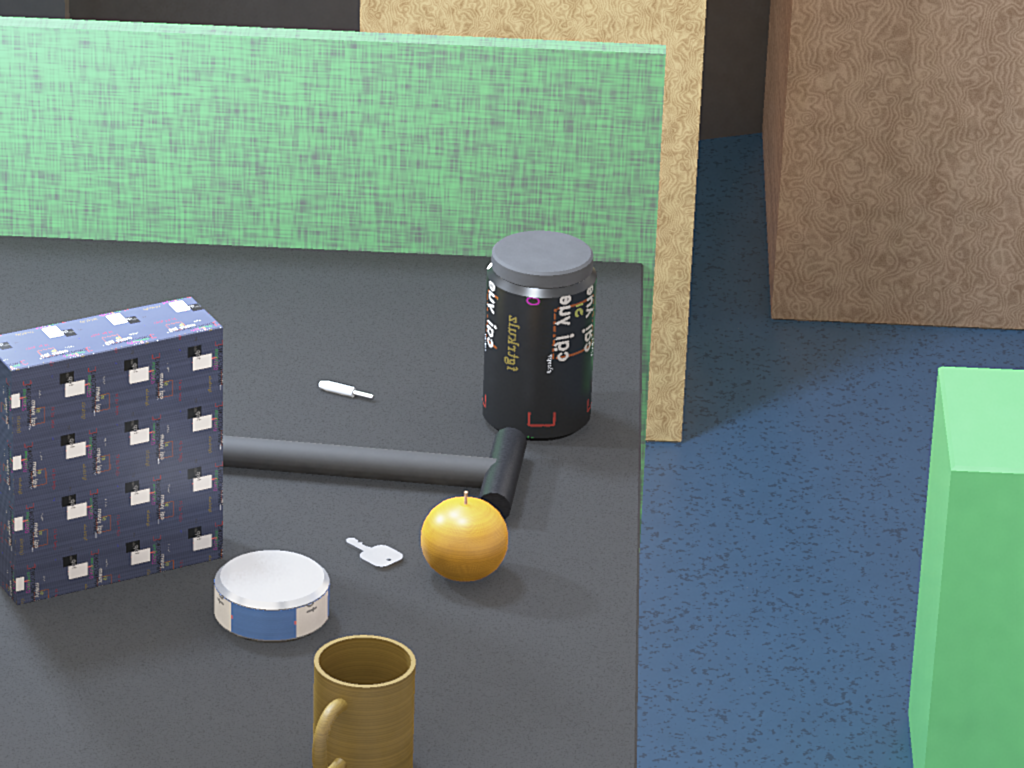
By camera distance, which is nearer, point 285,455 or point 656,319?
point 285,455

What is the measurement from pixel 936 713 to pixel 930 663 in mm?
54

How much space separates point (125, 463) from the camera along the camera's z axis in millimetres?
3161

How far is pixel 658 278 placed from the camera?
523.6cm

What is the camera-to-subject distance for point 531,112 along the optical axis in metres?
3.670

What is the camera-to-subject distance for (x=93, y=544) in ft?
10.426

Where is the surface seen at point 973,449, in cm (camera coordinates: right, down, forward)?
(47.8, 6.8, 440.5)

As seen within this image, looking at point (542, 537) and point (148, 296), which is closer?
point (542, 537)

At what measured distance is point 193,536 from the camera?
3.219 metres

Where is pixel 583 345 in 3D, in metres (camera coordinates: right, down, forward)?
(0.057, -0.031, 3.401)

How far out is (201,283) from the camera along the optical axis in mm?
3667

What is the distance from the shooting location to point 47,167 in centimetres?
370.9

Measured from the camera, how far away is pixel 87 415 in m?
3.127

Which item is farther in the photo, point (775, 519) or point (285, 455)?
point (775, 519)

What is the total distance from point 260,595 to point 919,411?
242.5cm

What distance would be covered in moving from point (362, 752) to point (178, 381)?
364 millimetres

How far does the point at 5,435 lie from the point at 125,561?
150mm
